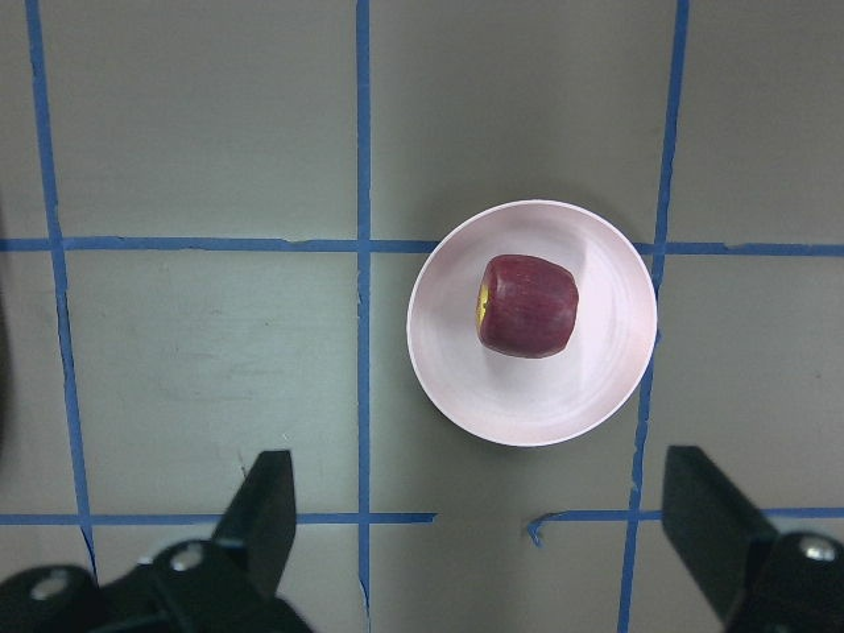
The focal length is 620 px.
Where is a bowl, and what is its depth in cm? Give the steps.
Location: (511, 401)
Edges: (406, 323), (656, 323)
Span in pixels = 656 - 406 = 250 px
Actual span ≈ 19.8 cm
Distance = focal length · actual span / span in pixels = 620 · 19.8 / 250 = 49.1 cm
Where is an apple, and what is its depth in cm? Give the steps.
Location: (529, 297)
Edges: (519, 357), (534, 256)
Span in pixels = √((534 - 519)² + (357 - 256)²) = 102 px
Actual span ≈ 7.3 cm
Distance = focal length · actual span / span in pixels = 620 · 7.3 / 102 = 44.4 cm
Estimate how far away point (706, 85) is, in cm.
48.1
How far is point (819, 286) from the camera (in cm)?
51.8
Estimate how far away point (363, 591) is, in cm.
55.7
